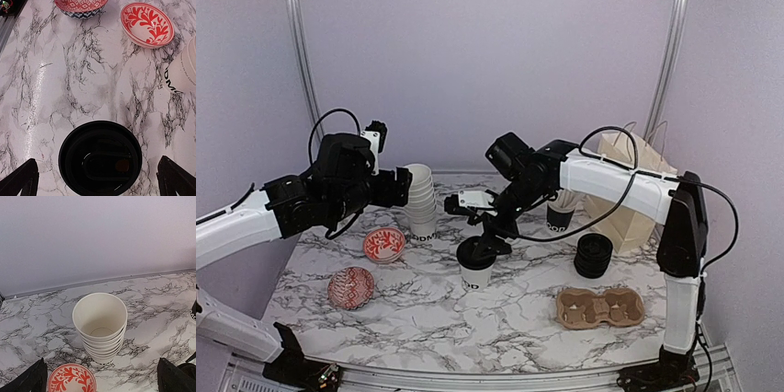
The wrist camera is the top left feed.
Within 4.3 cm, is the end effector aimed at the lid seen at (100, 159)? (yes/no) yes
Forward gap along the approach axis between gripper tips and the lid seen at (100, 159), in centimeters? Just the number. 2.6
